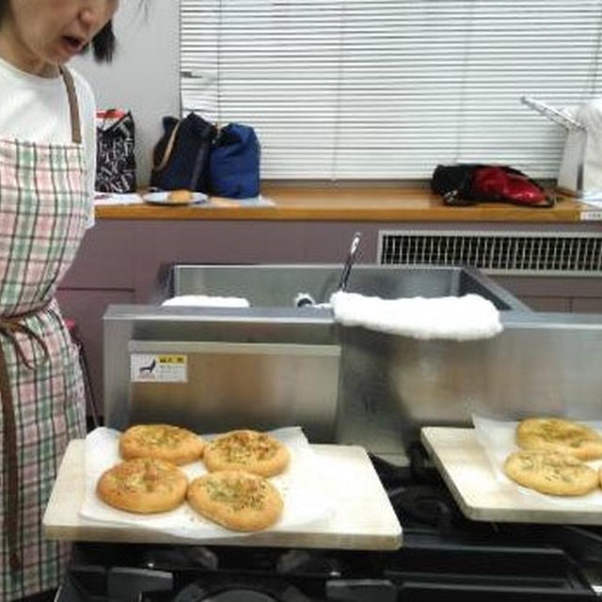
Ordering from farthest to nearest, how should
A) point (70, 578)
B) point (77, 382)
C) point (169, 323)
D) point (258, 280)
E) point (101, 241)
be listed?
1. point (101, 241)
2. point (258, 280)
3. point (77, 382)
4. point (169, 323)
5. point (70, 578)

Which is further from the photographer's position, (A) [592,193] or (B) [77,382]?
(A) [592,193]

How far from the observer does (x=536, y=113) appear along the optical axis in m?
2.72

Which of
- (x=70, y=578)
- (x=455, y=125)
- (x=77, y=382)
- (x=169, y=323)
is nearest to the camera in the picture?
(x=70, y=578)

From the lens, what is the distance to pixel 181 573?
757mm

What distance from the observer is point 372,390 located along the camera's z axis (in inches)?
41.7

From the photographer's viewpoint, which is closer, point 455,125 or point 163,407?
point 163,407

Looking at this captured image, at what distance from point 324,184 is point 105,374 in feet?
6.36

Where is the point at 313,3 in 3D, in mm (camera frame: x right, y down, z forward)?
(49, -1138, 2596)

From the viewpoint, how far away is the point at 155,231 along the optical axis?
2.33 m

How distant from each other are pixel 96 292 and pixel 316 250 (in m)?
0.79

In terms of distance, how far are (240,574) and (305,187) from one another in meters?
2.20

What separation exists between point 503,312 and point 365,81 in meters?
1.82

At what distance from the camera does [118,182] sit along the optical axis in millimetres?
2549

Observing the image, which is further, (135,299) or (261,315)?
(135,299)

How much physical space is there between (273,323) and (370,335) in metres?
0.15

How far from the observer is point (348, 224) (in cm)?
236

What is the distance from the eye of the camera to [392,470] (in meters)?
1.01

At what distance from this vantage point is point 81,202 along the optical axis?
114 centimetres

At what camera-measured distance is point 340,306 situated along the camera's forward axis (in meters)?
1.03

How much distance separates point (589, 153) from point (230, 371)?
6.78 ft

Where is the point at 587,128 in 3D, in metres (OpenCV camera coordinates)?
(1.07, -0.64, 2.54)

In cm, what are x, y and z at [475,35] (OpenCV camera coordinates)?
(68, -103, 263)
